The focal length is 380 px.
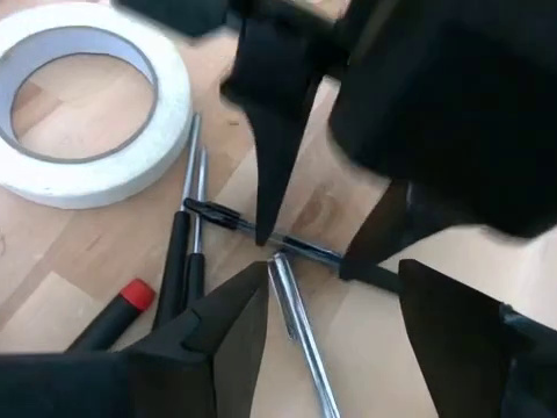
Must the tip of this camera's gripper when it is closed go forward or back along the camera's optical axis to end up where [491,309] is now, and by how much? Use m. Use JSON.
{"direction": "back", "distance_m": 0.035}

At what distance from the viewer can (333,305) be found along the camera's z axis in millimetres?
198

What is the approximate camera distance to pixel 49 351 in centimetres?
17.3

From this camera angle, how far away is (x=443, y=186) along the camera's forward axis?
2.58 inches

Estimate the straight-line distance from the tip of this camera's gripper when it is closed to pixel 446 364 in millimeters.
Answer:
40

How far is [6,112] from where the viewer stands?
200 mm

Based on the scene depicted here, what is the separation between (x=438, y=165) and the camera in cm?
6.3

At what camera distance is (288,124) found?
0.119m

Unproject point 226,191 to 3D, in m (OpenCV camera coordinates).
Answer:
(-0.028, -0.010, 0.210)

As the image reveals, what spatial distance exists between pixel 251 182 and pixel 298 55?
0.110m

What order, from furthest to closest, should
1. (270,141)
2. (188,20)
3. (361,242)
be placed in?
(361,242) → (270,141) → (188,20)

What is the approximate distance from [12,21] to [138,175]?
11.0cm

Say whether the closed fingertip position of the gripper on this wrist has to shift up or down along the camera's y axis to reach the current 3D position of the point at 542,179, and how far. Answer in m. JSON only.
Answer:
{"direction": "up", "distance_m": 0.024}

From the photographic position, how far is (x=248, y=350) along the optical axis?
86mm

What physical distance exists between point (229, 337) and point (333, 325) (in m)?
0.137

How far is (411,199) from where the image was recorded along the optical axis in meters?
0.145

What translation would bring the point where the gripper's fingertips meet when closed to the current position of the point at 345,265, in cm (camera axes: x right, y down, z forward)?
(1.5, 0.7, 6.6)

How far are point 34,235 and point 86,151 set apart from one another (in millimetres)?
49

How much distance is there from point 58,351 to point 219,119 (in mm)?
144

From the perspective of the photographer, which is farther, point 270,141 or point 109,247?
point 109,247

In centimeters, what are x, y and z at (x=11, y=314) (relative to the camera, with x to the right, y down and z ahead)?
(-12.2, 4.8, 17.6)

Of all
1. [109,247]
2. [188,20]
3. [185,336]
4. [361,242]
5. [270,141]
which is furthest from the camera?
[109,247]

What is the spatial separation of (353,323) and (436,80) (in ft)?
0.538

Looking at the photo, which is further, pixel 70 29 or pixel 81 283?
pixel 70 29

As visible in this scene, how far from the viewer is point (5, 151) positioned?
181mm

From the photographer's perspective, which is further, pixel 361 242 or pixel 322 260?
pixel 322 260

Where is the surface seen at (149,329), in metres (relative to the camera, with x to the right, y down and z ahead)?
(-0.061, 0.057, 0.180)
